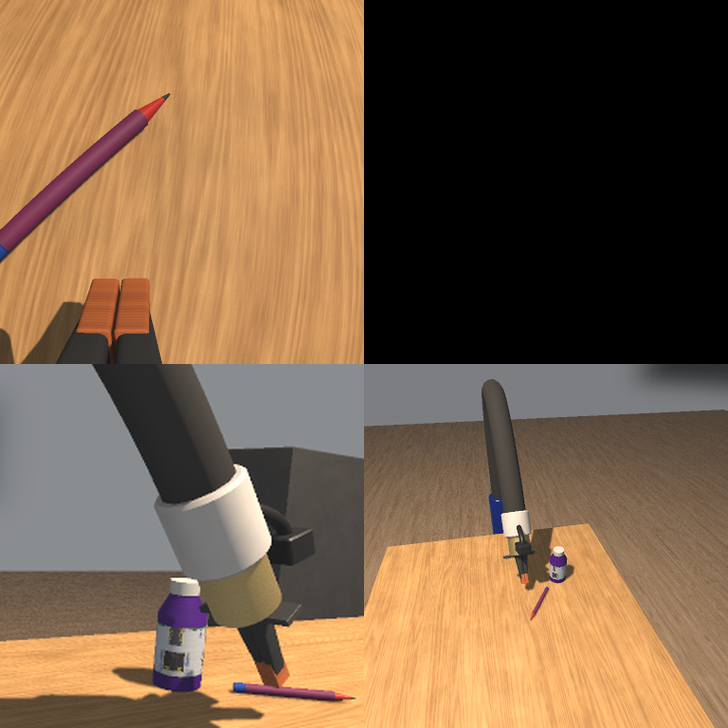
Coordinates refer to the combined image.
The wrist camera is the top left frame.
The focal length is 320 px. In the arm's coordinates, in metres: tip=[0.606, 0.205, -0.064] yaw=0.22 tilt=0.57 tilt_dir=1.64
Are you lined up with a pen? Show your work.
Pen: at (66, 184)
Going straight down, the gripper lands at: (121, 302)
Error right in the image ≈ -0.025 m
Error up in the image ≈ 0.050 m
Image right, in the arm's axes = (cos(yaw), sin(yaw)) = (cos(0.22), sin(0.22)) = (0.976, 0.218)
Image up, in the arm's axes = (-sin(yaw), cos(yaw)) = (-0.218, 0.976)
Move = error right × image right + error up × image up = -0.025 × (0.976, 0.218) + 0.050 × (-0.218, 0.976) = (-0.035, 0.043) m
Target = tip + move = (0.606, 0.205) + (-0.035, 0.043) = (0.571, 0.248) m
Length of the move = √((-0.035)² + 0.043²) = 0.055 m
Lined up (within 0.02 m)? 0.055 ≥ 0.02, so no
